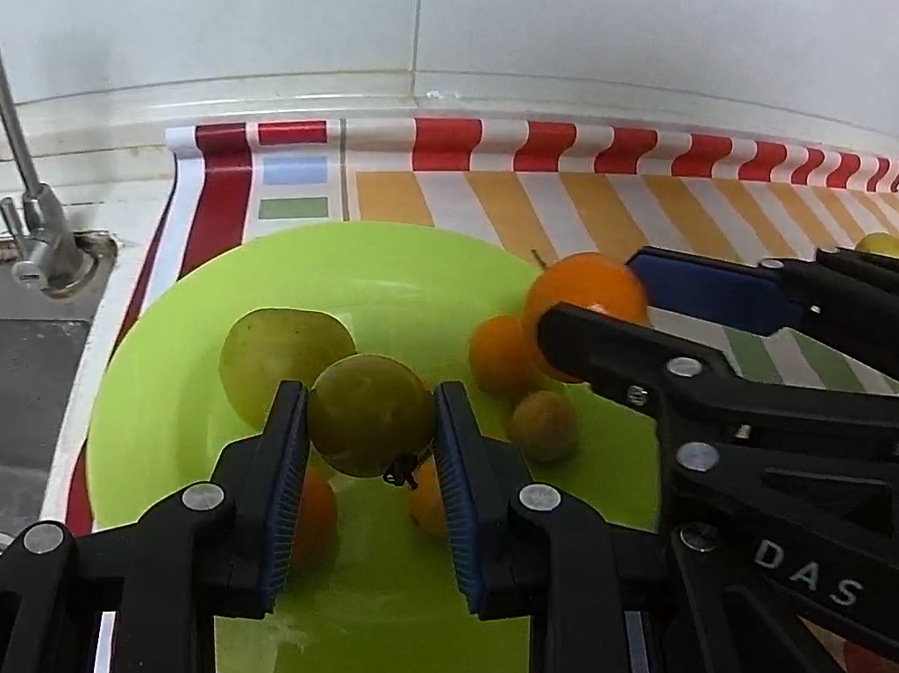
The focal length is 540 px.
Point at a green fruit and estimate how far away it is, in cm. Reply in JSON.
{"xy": [370, 414], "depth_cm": 10.8}
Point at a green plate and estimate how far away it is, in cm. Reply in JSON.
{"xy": [377, 647], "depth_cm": 13.3}
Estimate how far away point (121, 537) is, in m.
0.069
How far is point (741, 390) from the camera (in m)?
0.081
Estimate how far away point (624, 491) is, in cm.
17.0
